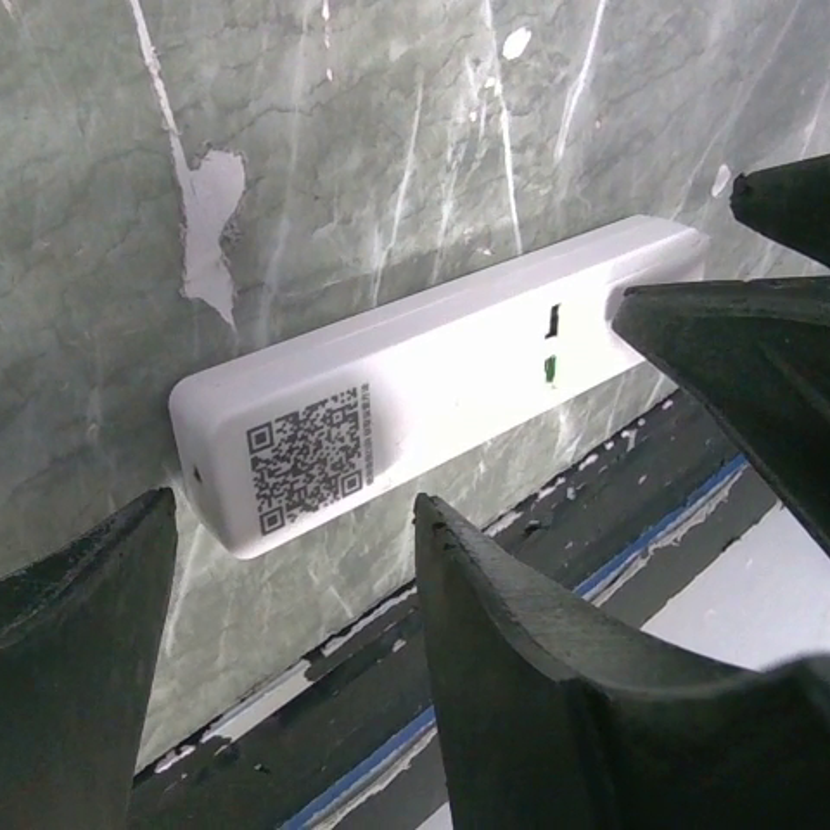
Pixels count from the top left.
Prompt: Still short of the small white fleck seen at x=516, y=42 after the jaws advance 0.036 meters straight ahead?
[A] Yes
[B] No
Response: A

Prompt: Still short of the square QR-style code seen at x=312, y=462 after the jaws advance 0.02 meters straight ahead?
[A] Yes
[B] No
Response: B

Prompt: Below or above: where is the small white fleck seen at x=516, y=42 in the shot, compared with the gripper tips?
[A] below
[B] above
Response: B

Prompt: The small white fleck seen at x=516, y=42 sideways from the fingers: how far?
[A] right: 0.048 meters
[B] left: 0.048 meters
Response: A

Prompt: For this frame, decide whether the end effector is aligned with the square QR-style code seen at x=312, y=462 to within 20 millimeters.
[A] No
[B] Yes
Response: B

